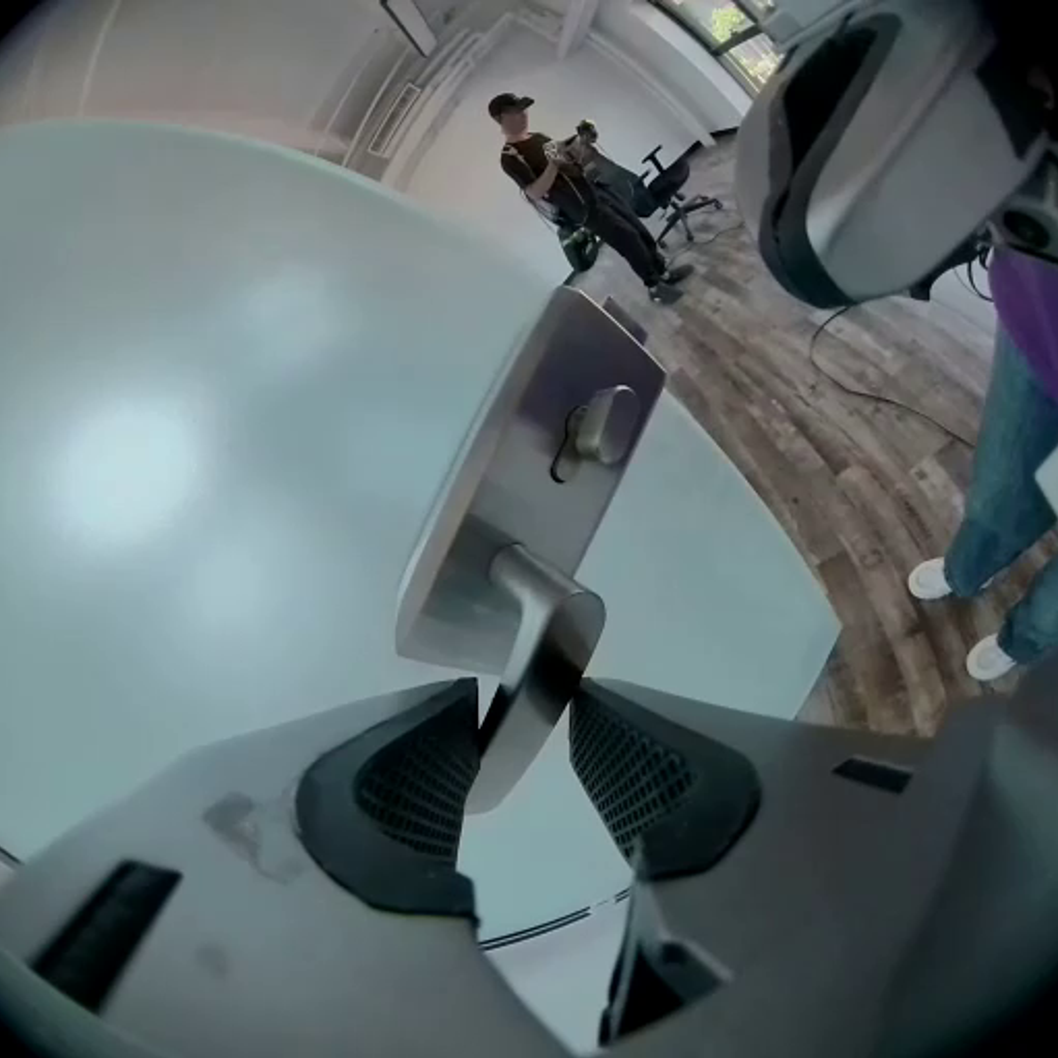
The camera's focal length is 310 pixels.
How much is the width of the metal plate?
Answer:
64 millimetres
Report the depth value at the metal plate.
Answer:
123 millimetres
